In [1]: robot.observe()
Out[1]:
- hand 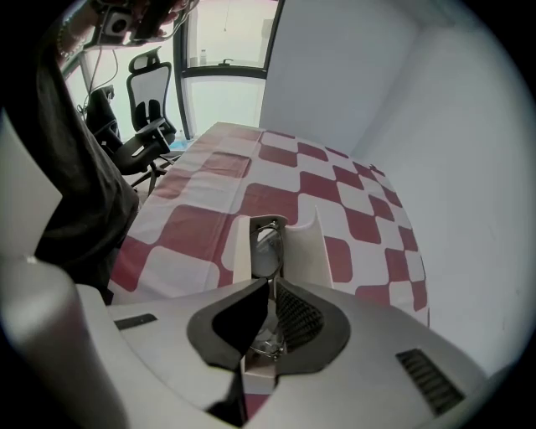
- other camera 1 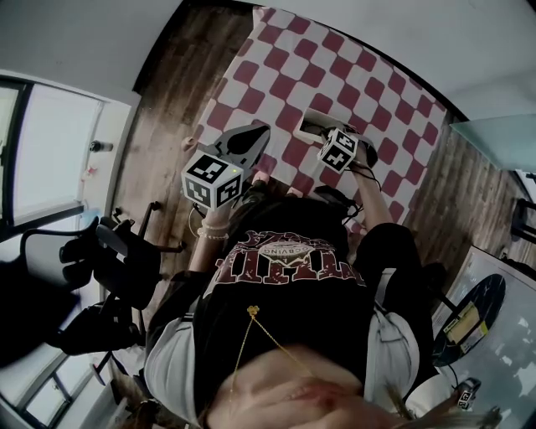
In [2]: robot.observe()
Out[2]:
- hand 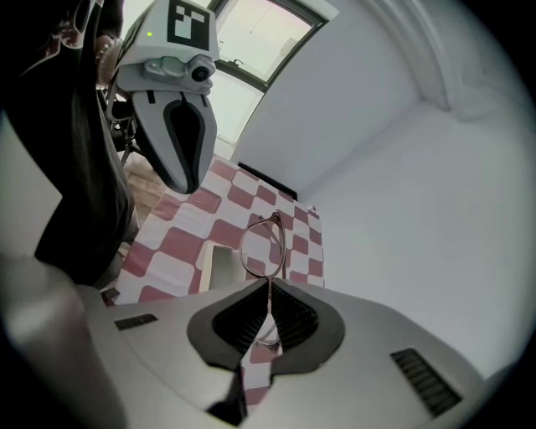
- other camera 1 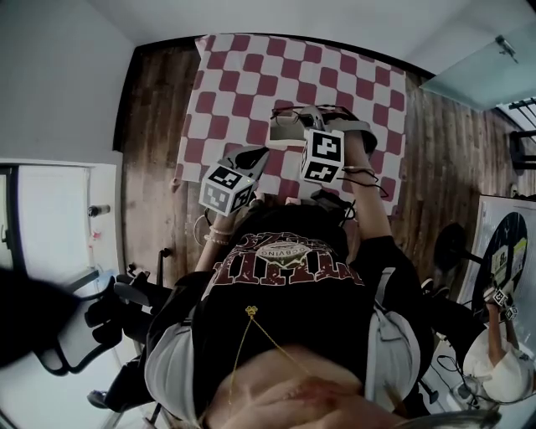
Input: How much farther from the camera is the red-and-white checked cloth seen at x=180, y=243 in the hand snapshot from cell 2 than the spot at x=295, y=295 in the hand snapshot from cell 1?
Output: 17.4 cm.
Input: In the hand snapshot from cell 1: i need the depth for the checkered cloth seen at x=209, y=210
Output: 16.6 cm.
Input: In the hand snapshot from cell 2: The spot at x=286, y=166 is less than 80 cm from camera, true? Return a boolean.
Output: False
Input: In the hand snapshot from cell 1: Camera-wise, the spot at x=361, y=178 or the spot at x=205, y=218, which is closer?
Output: The spot at x=205, y=218.
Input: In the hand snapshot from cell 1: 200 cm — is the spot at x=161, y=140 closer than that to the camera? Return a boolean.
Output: True
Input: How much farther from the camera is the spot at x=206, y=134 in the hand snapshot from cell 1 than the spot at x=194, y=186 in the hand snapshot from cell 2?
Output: 15.8 cm.
